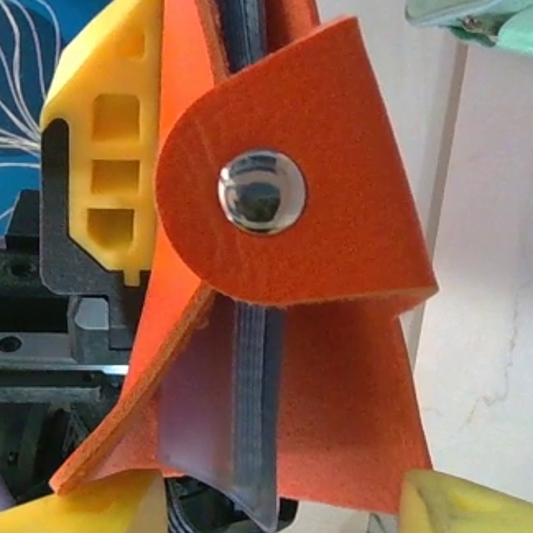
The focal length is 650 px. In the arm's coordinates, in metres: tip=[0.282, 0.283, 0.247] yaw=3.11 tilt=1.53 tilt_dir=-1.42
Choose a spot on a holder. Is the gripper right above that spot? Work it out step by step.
Holder: at (318, 417)
Spot straight below the gripper: (297, 501)
Error right in the image ≈ 0.010 m
Error up in the image ≈ 0.008 m
Image right, in the arm's axes = (cos(yaw), sin(yaw)) = (cos(3.11), sin(3.11)) = (-1.000, 0.032)
Image up, in the arm's axes = (-sin(yaw), cos(yaw)) = (-0.032, -1.000)
Move = error right × image right + error up × image up = 0.010 × (-1.000, 0.032) + 0.008 × (-0.032, -1.000) = (-0.010, -0.008) m
New position = tip + move = (0.282, 0.283) + (-0.010, -0.008) = (0.272, 0.275) m
Distance to move = √((-0.010)² + (-0.008)²) = 0.013 m
Lined up (within 0.02 m)? 0.013 < 0.02, so yes
